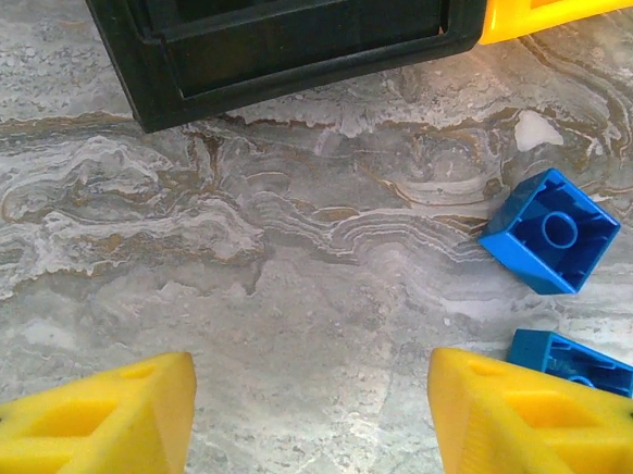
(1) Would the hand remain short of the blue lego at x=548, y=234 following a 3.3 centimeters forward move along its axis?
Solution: yes
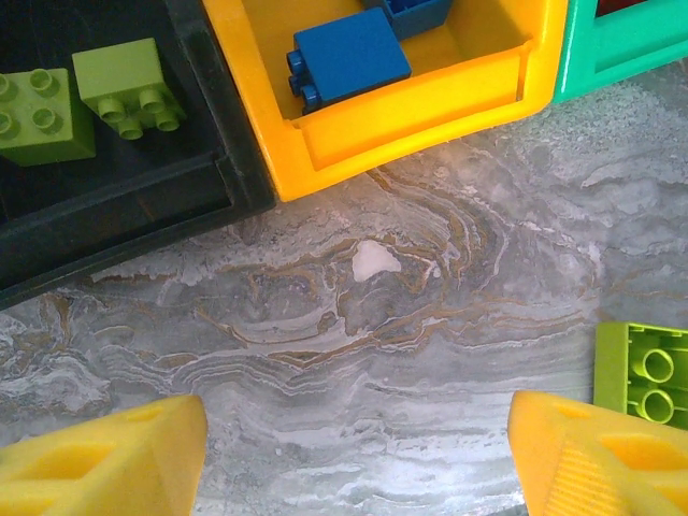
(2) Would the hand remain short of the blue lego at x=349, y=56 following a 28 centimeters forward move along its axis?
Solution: no
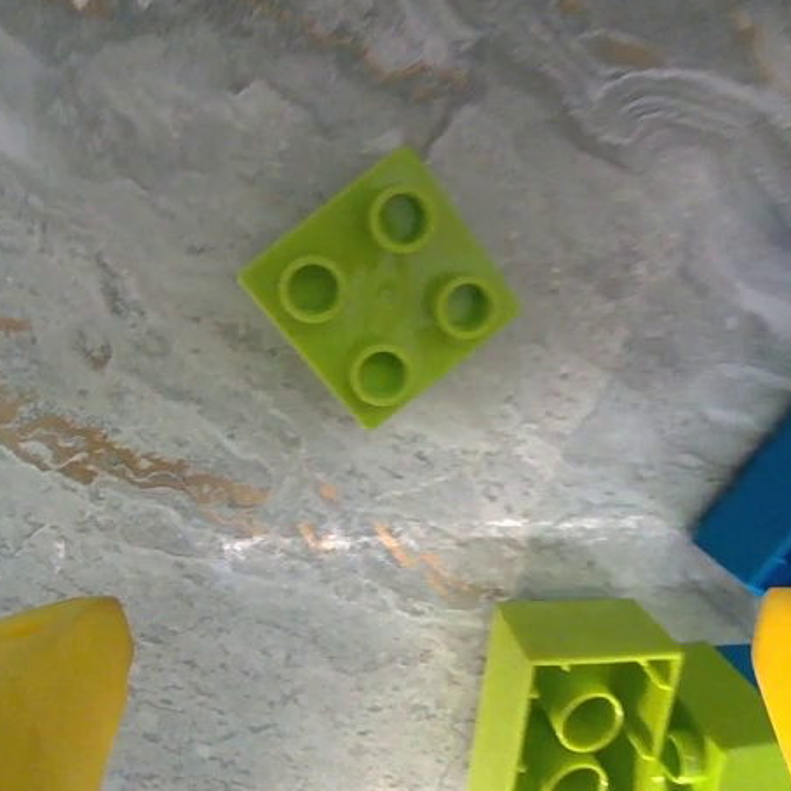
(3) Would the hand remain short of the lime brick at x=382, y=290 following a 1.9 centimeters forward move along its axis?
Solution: yes
